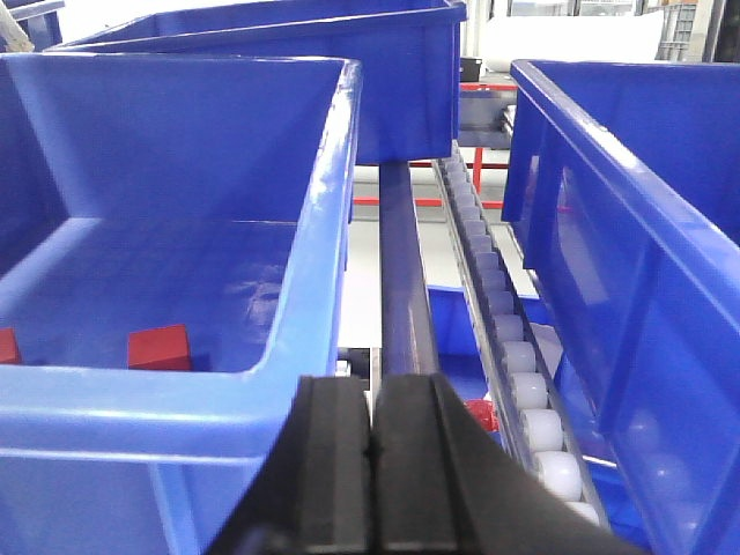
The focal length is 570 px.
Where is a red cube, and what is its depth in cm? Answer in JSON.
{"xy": [157, 345], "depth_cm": 36.7}
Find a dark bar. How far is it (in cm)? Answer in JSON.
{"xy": [405, 266], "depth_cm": 52.1}
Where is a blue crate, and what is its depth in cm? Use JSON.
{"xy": [313, 266], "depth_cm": 20.1}
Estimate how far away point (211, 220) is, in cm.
60.3
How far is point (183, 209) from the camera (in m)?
0.598
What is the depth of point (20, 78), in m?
0.538
